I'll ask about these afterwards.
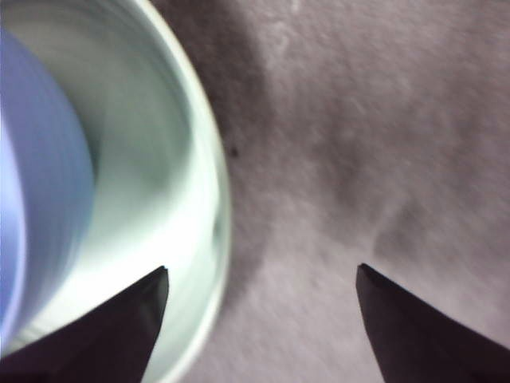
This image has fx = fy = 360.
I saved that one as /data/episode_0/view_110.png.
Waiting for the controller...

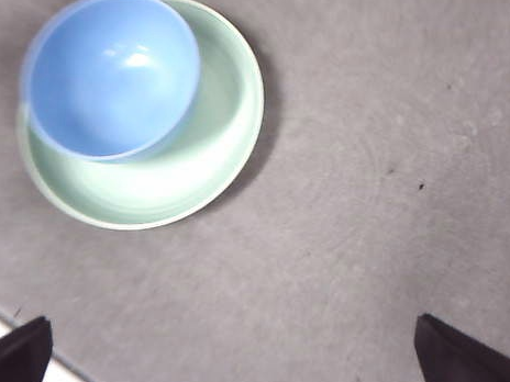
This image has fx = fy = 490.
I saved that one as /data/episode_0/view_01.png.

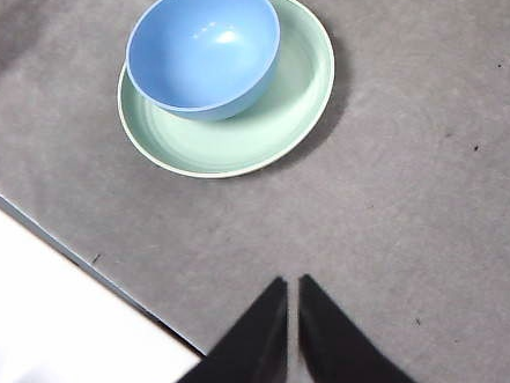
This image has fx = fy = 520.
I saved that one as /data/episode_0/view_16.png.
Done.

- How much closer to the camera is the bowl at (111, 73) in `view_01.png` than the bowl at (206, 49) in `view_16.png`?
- 77 mm
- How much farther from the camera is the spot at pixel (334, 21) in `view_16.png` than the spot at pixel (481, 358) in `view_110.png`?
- 423 mm
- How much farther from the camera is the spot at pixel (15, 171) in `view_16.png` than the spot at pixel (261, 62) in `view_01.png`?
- 90 mm
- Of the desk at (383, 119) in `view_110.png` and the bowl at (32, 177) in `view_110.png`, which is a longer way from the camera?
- the desk
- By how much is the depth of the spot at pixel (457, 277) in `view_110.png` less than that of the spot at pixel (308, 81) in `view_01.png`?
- 282 mm
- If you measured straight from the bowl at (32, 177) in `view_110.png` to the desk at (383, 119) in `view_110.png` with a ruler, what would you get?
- 111 mm
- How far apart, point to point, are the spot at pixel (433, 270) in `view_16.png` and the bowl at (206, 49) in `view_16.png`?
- 285 mm
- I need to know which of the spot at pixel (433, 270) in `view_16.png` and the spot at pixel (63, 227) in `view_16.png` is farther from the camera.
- the spot at pixel (63, 227) in `view_16.png`
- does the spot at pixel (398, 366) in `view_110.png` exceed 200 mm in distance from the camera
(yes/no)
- no
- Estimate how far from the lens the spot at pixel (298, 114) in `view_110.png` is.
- 133 mm
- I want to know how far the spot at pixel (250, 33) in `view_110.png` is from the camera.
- 133 mm
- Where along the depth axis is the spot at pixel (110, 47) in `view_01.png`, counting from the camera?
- 410 mm
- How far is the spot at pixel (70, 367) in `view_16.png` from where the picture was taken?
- 430 mm
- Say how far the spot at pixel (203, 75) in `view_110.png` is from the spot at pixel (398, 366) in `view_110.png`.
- 117 mm
